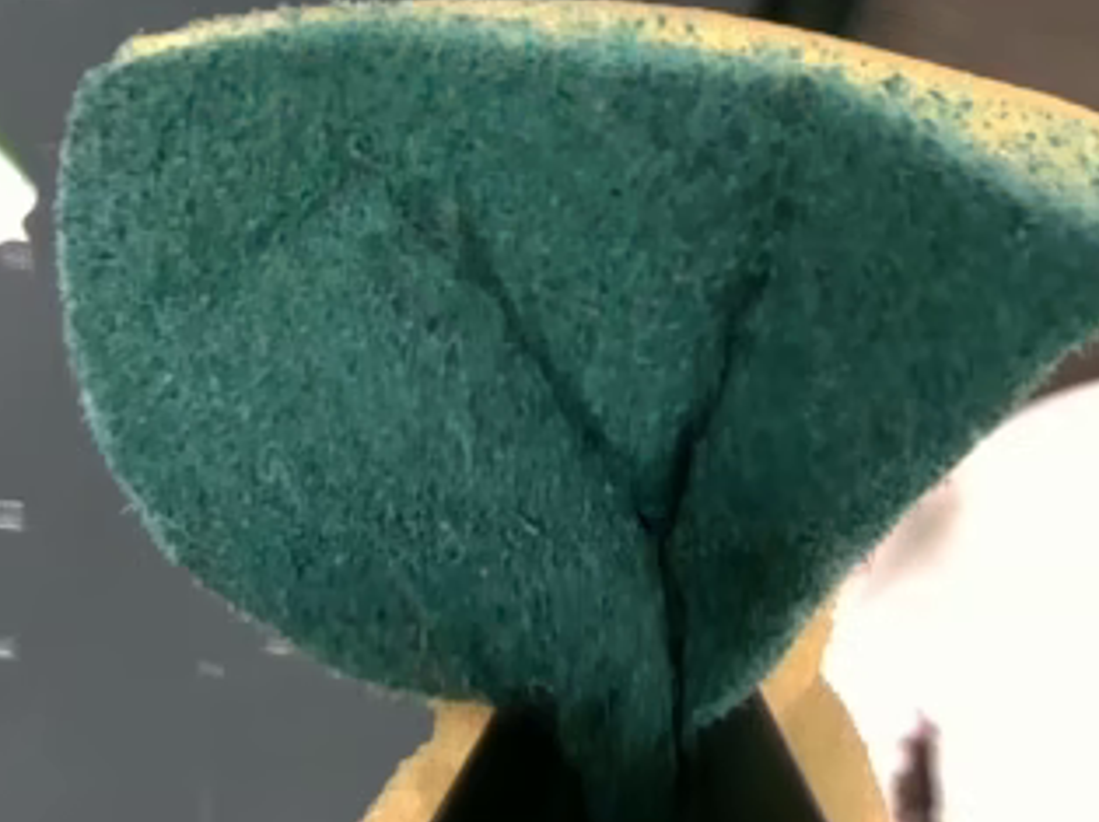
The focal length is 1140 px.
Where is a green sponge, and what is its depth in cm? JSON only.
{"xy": [572, 288], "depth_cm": 7.3}
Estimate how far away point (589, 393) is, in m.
0.07
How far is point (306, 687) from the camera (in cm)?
19.4
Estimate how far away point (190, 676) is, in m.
0.19
